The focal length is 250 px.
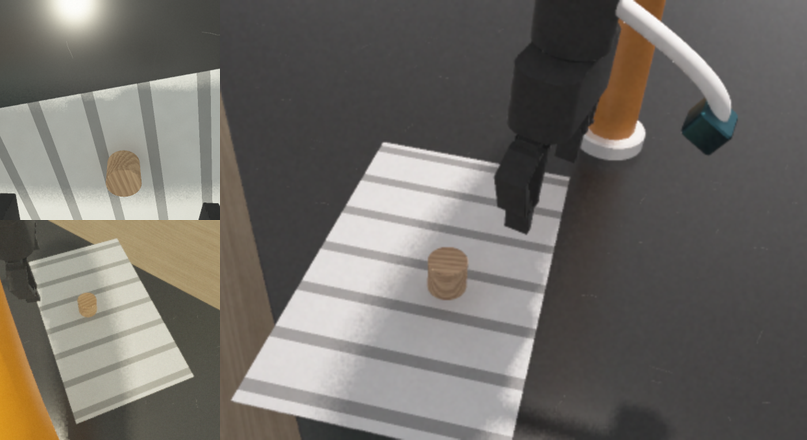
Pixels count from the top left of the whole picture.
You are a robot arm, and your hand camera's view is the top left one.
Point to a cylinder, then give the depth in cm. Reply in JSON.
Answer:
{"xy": [123, 174], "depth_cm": 26.2}

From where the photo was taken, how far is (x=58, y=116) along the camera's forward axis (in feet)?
0.910

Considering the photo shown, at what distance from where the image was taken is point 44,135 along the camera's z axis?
0.289 meters

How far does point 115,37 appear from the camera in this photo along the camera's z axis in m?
0.240

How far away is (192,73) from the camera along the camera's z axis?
0.821ft

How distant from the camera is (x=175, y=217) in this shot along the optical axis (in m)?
0.336

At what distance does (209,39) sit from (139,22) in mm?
67

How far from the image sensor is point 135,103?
0.873 feet

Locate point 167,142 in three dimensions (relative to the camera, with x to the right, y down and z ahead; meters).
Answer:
(0.065, 0.037, 0.285)

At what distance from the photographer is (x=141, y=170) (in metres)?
0.304

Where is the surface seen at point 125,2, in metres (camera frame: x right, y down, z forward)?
(0.013, -0.094, 0.227)

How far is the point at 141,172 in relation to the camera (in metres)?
0.305

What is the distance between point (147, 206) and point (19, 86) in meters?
0.219

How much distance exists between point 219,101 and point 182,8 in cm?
10.0
